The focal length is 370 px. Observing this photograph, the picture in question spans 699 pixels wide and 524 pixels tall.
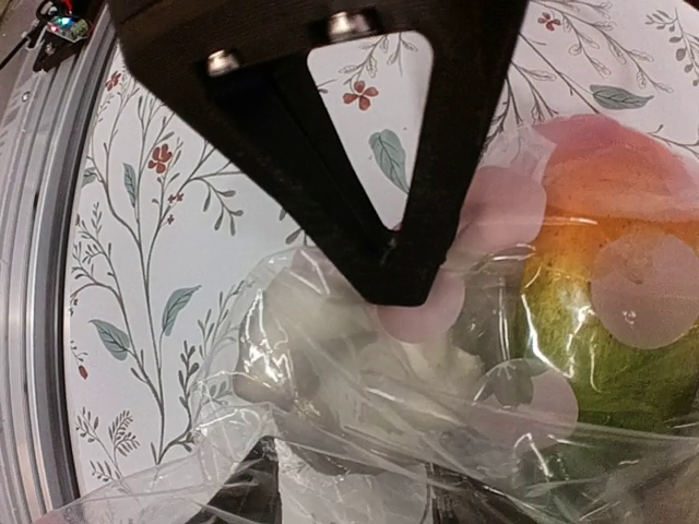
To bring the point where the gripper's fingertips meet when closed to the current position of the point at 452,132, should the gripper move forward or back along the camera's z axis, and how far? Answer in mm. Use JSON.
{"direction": "back", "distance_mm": 43}

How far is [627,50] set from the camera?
128 mm

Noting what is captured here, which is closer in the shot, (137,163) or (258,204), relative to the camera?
(258,204)

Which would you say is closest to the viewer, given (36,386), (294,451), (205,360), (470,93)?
(470,93)

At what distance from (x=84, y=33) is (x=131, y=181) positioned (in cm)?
17.8

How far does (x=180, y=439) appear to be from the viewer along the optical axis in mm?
140

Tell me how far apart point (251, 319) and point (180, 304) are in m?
0.04

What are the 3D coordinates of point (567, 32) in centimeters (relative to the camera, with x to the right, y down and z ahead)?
(10.4, -11.0, 13.5)

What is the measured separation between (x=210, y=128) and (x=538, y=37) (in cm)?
15.9

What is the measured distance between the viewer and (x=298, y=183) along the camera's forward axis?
0.229 ft

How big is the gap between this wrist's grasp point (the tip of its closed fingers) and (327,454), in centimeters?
3.1

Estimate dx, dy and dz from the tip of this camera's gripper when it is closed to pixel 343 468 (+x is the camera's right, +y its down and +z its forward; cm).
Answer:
(-0.4, 2.1, 2.4)

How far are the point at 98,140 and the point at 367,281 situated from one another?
0.20m

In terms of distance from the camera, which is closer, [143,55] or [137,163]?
[143,55]

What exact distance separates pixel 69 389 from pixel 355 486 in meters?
0.17

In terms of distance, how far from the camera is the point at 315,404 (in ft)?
0.40

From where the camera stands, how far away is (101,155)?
0.18 metres

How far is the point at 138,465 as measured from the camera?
0.467ft

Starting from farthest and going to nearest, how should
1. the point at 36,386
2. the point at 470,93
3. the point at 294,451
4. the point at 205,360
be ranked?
the point at 36,386
the point at 205,360
the point at 294,451
the point at 470,93

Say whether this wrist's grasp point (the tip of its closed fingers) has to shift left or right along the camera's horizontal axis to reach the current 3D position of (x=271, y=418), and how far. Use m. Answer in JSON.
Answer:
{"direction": "left", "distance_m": 0.031}

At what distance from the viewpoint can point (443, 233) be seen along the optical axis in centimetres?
6.9

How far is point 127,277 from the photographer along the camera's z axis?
0.16 m

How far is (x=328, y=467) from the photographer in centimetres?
11.9

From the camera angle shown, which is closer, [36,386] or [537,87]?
[537,87]

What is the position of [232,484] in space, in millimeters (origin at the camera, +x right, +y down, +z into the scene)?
(-25, 48, 67)

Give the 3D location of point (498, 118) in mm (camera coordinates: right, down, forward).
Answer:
(60, -57, 136)

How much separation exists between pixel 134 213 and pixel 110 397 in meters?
0.09
